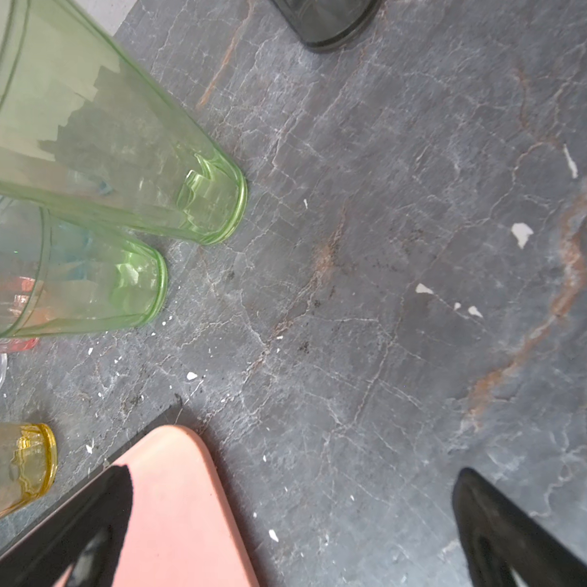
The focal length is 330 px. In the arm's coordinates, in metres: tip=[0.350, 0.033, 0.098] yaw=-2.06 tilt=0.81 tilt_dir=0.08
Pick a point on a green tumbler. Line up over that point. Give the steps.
Green tumbler: at (46, 121)
Where the gripper would land: (371, 428)
Offset right in the picture ≈ -0.078 m
Offset up in the picture ≈ 0.113 m
Picture right, in the arm's axes = (cos(yaw), sin(yaw)) = (cos(-2.06), sin(-2.06)) = (-0.470, -0.883)
Picture up, in the arm's axes = (-sin(yaw), cos(yaw)) = (0.883, -0.470)
Move = offset right * picture right + offset up * picture up = -0.078 * (-0.470, -0.883) + 0.113 * (0.883, -0.470) = (0.136, 0.016) m
Target = tip + move = (0.350, 0.033) + (0.136, 0.016) = (0.486, 0.049) m
Distance to move = sqrt(0.136^2 + 0.016^2) = 0.137 m
Lined up to begin with (within 0.02 m)? 0.137 >= 0.02, so no
